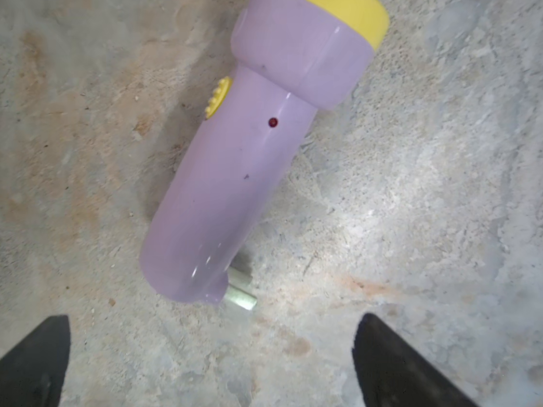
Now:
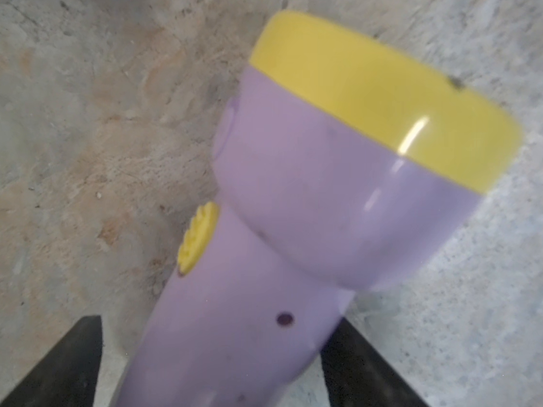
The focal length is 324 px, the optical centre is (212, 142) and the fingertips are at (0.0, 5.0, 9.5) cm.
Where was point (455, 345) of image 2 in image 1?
[371, 188]
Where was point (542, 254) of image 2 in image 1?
[419, 124]
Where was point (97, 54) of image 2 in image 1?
out of view
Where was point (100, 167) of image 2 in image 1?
[139, 77]
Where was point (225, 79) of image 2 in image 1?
[231, 14]
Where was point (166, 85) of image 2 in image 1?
[191, 17]
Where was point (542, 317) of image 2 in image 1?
[420, 165]
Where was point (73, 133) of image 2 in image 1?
[120, 51]
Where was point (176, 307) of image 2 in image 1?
[208, 131]
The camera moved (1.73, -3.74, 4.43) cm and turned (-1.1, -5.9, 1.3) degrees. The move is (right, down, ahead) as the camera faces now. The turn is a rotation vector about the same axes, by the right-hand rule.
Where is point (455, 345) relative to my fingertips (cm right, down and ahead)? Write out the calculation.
Same point in image 1: (371, 188)
Lens distortion: small
Without the rotation = (371, 188) rotated by (1.1, 5.9, -1.3) degrees = (415, 180)
Parallax in y = 180 - 345 = -165 px
Pixels from centre = 180 - 142 = 38 px
Depth = (focal length × move down - pixels from centre × move ahead) / parallax = (324 × (-3.74) - 38 × 4.43) / (-165) = (-1211.76 - 168.34) / (-165) = -1380.1 / (-165) = 8.4 cm
Right of the camera ≈ 6.3 cm
Down from the camera ≈ 4.9 cm
From the fingertips = (right, down, depth) - fingertips = (6.3, 4.9, 8.4) - (0.0, 5.0, 9.5) = (6.3, -0.1, -1.1) cm
Would the fingertips close on that exact spot? no
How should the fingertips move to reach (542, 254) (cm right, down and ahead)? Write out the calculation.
Same point in image 1: (419, 124)
Lens distortion: small
Without the rotation = (419, 124) rotated by (1.1, 5.9, -1.3) degrees = (469, 111)
Parallax in y = 111 - 254 = -143 px
Pixels from centre = 111 - 142 = -31 px
Depth = (focal length × move down - pixels from centre × move ahead) / parallax = (324 × (-3.74) - (-31) × 4.43) / (-143) = (-1211.76 - (-137.33)) / (-143) = -1074.43 / (-143) = 7.5 cm
Right of the camera ≈ 7.7 cm
Down from the camera ≈ 2.4 cm
From the fingertips = (right, down, depth) - fingertips = (7.7, 2.4, 7.5) - (0.0, 5.0, 9.5) = (7.7, -2.6, -2.0) cm
Would the fingertips close on that exact spot? no
